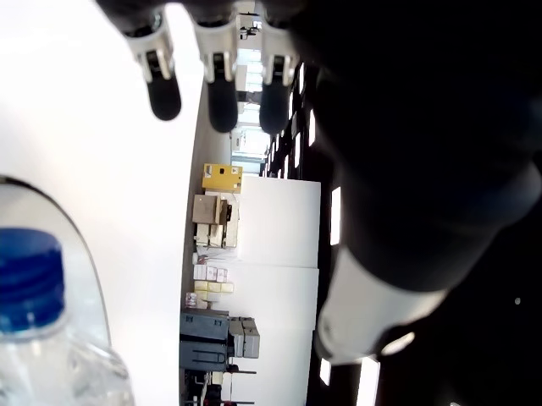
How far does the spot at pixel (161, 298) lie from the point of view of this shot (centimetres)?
~44.0 centimetres
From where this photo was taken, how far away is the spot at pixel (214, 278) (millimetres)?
~3768 millimetres
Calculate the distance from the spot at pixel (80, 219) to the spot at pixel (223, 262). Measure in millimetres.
~3704 millimetres
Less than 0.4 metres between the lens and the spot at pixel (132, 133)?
yes
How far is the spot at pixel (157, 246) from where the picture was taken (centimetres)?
~40.8 centimetres
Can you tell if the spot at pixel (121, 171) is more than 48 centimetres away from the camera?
no
